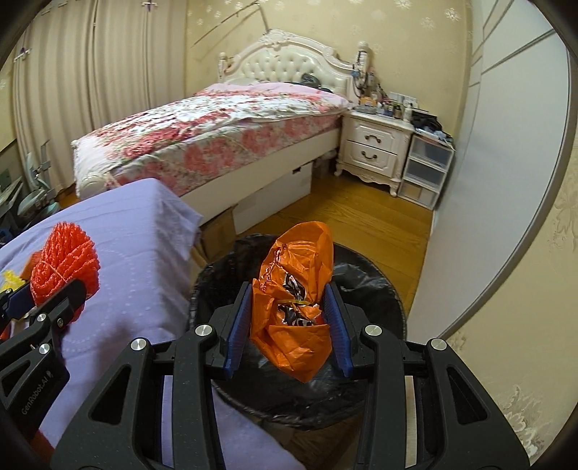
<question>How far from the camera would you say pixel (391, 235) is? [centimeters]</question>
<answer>124.6cm</answer>
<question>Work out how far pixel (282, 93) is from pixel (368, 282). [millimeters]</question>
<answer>1659mm</answer>
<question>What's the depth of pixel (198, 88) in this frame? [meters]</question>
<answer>2.608m</answer>
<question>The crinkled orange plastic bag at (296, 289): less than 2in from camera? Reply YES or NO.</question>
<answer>NO</answer>
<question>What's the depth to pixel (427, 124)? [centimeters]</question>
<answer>121.9cm</answer>
